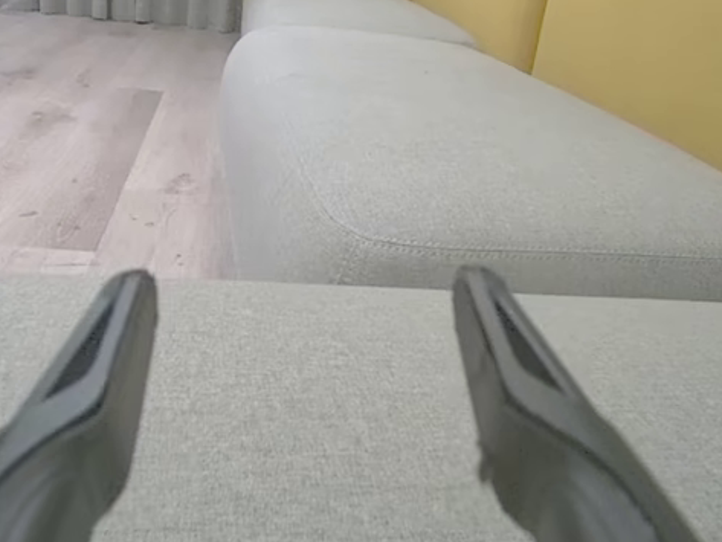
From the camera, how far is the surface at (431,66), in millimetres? The depth is 1197 millimetres.
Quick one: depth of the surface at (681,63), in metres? I'd estimate 1.134 metres.
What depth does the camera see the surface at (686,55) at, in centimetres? That's 112.1 centimetres.
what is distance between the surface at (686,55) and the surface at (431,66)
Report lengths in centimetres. My estimate is 37.5 centimetres.
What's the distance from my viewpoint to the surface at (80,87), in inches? The depth is 86.6 inches.
